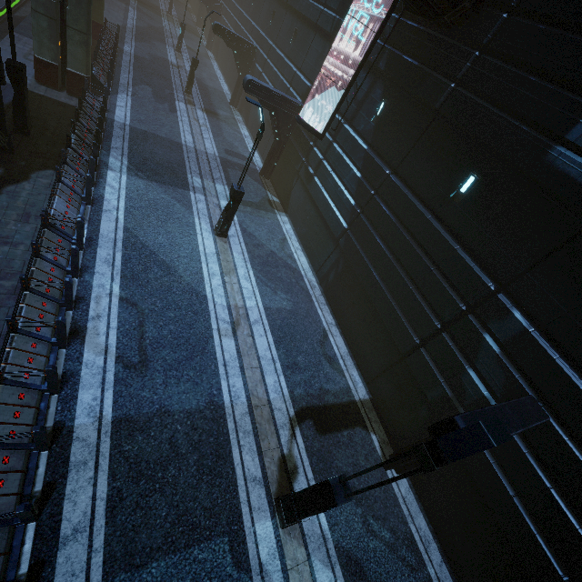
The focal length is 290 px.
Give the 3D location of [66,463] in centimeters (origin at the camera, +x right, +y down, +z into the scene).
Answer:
(-467, 359, 607)

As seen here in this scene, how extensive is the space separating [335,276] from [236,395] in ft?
24.0

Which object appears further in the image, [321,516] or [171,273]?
[171,273]

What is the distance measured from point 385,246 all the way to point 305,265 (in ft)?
16.1

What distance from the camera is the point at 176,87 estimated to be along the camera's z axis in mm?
23188

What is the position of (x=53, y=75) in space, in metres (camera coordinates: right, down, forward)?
(-11.74, -10.62, 14.37)

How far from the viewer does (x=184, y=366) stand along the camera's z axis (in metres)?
8.62

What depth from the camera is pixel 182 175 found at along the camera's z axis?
50.2 feet

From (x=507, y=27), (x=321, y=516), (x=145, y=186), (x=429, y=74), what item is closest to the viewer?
(x=321, y=516)

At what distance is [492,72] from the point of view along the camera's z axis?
8469 millimetres

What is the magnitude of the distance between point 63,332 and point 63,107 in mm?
13538

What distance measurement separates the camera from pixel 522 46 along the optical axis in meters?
7.88

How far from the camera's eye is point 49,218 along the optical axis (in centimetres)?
855

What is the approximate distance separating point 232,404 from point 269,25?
28050mm

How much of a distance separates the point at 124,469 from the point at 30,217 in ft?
27.7

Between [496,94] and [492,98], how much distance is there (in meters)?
0.14

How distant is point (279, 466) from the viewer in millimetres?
8023

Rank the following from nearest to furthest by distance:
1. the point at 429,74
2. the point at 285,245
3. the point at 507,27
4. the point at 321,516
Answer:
the point at 321,516 → the point at 507,27 → the point at 429,74 → the point at 285,245

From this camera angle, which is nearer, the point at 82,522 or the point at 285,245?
the point at 82,522

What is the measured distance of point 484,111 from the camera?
28.1 ft

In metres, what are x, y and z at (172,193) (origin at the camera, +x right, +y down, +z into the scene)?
(-5.65, -4.65, 13.85)

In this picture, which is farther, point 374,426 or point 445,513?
point 374,426

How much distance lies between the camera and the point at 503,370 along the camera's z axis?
25.0 ft
